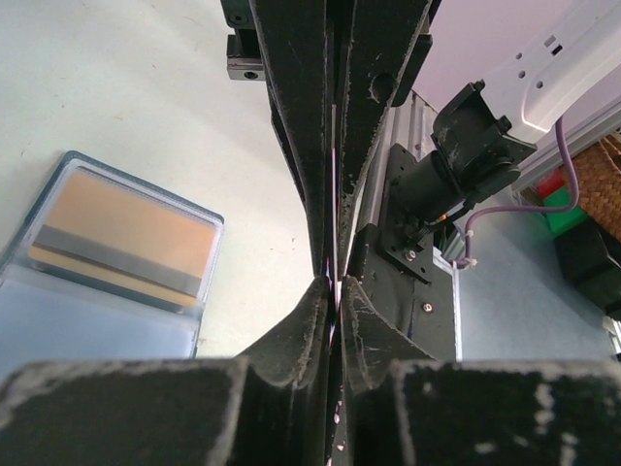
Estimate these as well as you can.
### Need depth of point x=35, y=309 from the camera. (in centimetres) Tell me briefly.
Point x=35, y=309 lies at roughly 20.1 centimetres from the camera.

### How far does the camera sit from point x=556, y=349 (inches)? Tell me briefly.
Relative to the camera, point x=556, y=349 sits at a depth of 20.0 inches.

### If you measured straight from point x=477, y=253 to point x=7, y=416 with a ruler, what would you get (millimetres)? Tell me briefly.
As the crow flies, point x=477, y=253 to point x=7, y=416 is 539 millimetres.

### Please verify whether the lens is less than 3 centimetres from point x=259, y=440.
no

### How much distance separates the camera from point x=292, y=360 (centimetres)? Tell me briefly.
Point x=292, y=360 lies at roughly 7.7 centimetres from the camera.

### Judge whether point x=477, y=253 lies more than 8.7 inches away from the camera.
yes

